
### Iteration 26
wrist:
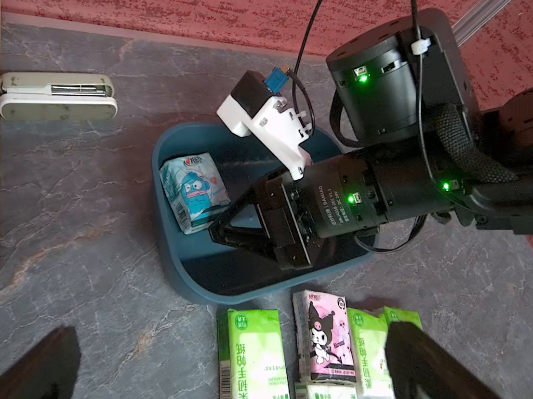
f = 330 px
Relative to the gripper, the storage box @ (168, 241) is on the left.

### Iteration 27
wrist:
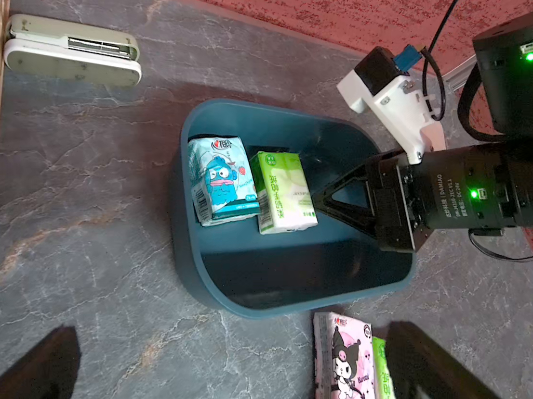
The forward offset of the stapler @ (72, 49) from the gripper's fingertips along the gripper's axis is 215 millimetres.
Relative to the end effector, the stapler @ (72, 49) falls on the left.
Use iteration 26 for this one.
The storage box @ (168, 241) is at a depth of 255 millimetres.
